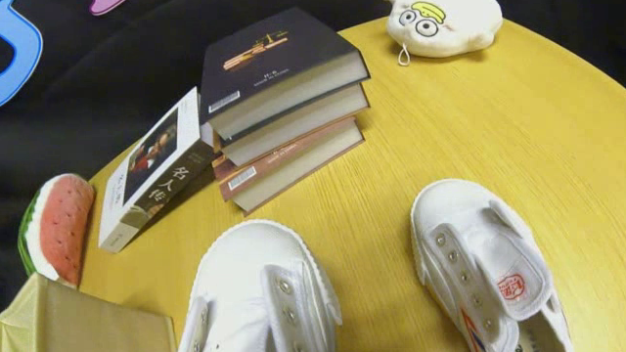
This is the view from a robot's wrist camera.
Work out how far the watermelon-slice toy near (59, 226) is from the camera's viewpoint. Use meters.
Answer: 0.442
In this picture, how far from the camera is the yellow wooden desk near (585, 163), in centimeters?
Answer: 24.0
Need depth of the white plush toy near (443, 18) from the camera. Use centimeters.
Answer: 35.6
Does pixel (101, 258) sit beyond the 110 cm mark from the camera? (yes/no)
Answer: No
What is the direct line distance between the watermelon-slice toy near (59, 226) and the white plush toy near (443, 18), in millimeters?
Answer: 710
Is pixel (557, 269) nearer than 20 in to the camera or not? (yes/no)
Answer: Yes
